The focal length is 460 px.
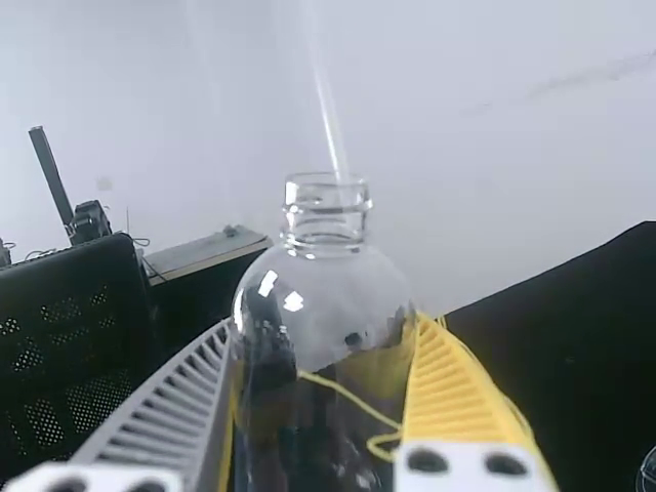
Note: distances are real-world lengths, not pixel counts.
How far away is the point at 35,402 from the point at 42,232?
1054 millimetres

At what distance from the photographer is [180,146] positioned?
4.246 feet

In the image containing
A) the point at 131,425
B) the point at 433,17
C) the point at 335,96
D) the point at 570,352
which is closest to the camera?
the point at 131,425

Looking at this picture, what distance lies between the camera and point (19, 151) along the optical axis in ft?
3.940

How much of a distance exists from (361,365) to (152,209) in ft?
4.339

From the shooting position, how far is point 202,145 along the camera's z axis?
1.304 metres

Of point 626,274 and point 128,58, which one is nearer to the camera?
point 626,274

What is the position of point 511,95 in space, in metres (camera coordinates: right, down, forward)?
(0.303, -0.223, 0.725)

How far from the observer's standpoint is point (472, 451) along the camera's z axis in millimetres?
76

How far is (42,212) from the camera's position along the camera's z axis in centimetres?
126.5

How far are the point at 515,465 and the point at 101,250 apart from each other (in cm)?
34.6

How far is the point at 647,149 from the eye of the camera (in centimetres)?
59.8

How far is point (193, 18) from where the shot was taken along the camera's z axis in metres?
1.193

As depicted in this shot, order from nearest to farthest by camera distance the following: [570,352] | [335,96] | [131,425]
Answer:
[131,425] → [570,352] → [335,96]

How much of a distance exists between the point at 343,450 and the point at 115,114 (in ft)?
4.253

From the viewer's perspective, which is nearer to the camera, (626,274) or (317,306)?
(317,306)

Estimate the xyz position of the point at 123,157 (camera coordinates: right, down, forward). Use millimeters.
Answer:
(-521, -224, 1266)

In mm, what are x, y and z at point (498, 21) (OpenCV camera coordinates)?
(275, -330, 706)

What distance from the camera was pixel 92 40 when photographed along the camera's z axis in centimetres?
115.8

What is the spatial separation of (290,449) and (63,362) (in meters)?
0.338

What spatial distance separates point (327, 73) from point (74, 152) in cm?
70.6

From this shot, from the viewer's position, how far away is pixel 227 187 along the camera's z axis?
135.6 centimetres
